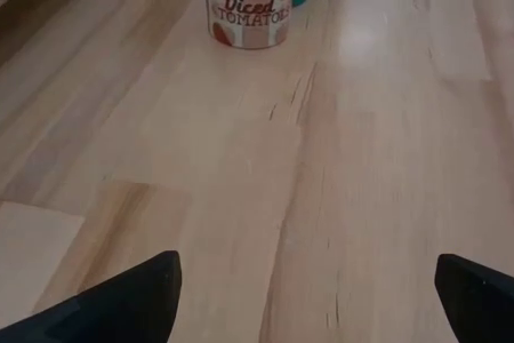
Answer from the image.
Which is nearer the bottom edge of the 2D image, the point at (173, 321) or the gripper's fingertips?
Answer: the point at (173, 321)
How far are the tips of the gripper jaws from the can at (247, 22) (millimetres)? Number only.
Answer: 214
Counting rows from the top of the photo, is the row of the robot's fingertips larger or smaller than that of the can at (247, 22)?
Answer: larger
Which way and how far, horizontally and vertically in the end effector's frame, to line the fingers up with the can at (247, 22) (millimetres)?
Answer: left: 36 and up: 91
